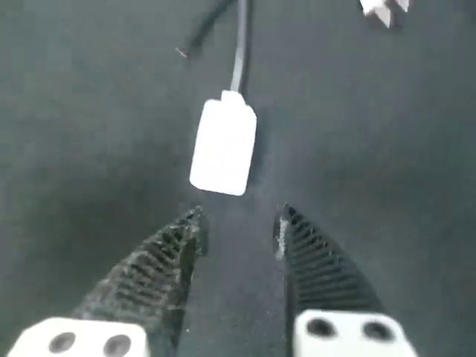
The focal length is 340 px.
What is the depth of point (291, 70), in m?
0.21
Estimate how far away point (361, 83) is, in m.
0.21
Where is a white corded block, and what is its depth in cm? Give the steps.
Location: (227, 126)
Edge pixels: (216, 191), (234, 91)
Span in the image = sqrt((234 - 216)^2 + (191 - 91)^2) = 102 px
Actual span ≈ 5.9 cm
Distance from the camera = focal length * actual span / span in the image = 340 * 5.9 / 102 = 19.7 cm
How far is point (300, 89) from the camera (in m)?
0.21
